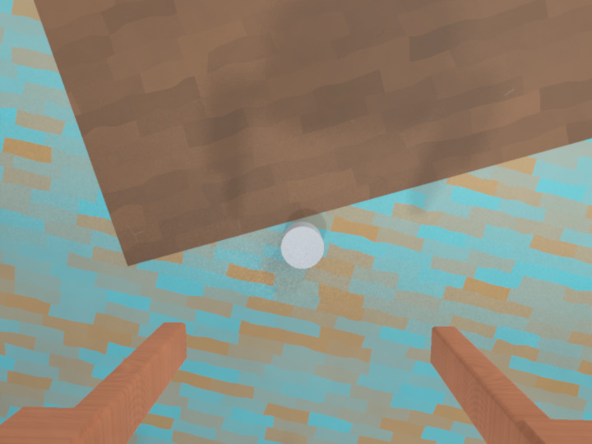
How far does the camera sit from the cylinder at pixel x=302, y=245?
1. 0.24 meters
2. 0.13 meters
1. 0.24 meters
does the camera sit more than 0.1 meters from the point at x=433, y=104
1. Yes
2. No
1. Yes
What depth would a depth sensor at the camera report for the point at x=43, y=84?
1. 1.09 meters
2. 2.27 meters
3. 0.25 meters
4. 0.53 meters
3. 0.25 meters
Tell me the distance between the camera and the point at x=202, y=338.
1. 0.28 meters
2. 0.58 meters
1. 0.28 meters
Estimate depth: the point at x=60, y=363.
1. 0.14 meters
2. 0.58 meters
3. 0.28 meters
3. 0.28 meters
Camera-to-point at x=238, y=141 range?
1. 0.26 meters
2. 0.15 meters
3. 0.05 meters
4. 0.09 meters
1. 0.26 meters
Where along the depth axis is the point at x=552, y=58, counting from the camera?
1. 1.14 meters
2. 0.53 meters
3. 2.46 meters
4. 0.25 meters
4. 0.25 meters
